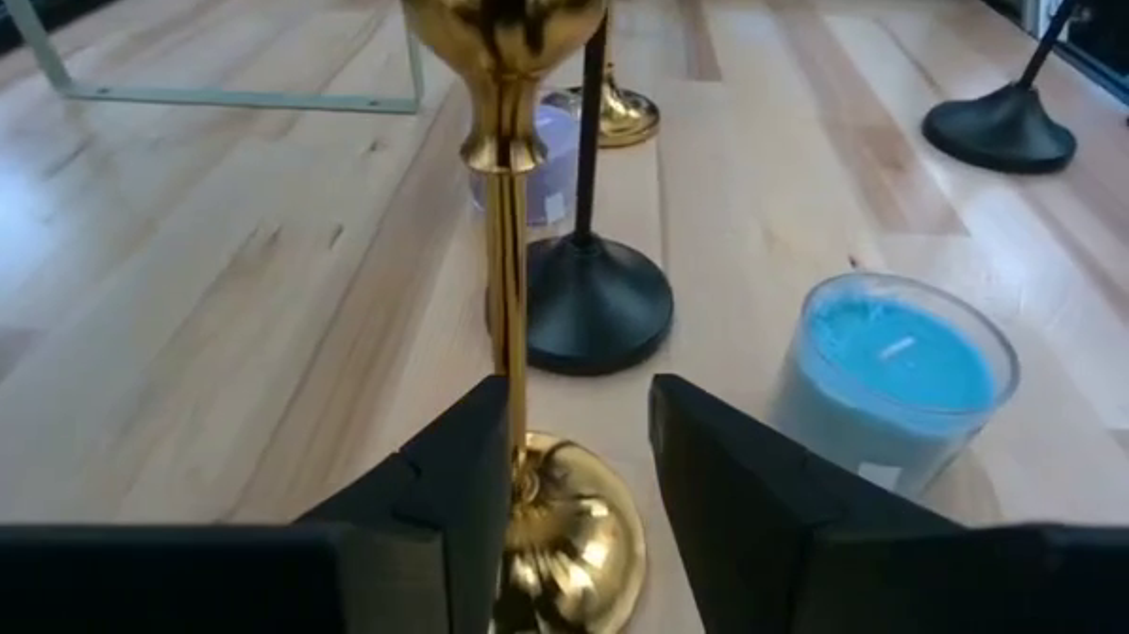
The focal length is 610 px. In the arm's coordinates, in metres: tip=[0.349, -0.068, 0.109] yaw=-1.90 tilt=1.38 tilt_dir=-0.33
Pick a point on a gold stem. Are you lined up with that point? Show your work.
Gold stem: at (506, 183)
Going straight down, the gripper lands at: (560, 608)
Offset right in the picture ≈ -0.015 m
Offset up in the picture ≈ -0.002 m
Picture right, in the arm's axes = (cos(yaw), sin(yaw)) = (cos(-1.90), sin(-1.90)) = (-0.323, -0.946)
Picture up, in the arm's axes = (-sin(yaw), cos(yaw)) = (0.946, -0.323)
Move = offset right × picture right + offset up × picture up = -0.015 × (-0.323, -0.946) + (-0.002) × (0.946, -0.323) = (0.003, 0.015) m
New position = tip + move = (0.349, -0.068) + (0.003, 0.015) = (0.352, -0.053) m
Distance to move = √(0.003² + 0.015²) = 0.015 m
Lined up (within 0.02 m)? 0.015 < 0.02, so yes
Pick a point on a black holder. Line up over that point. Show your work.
Black holder: at (603, 304)
Going straight down, the gripper lands at: (560, 608)
Offset right in the picture ≈ 0.016 m
Offset up in the picture ≈ 0.098 m
Picture right, in the arm's axes = (cos(yaw), sin(yaw)) = (cos(-1.90), sin(-1.90)) = (-0.323, -0.946)
Picture up, in the arm's axes = (-sin(yaw), cos(yaw)) = (0.946, -0.323)
Move = offset right × picture right + offset up × picture up = 0.016 × (-0.323, -0.946) + 0.098 × (0.946, -0.323) = (0.088, -0.047) m
New position = tip + move = (0.349, -0.068) + (0.088, -0.047) = (0.437, -0.115) m
Distance to move = √(0.088² + (-0.047)²) = 0.100 m
Already lined up (within 0.02 m)? 0.100 ≥ 0.02, so no
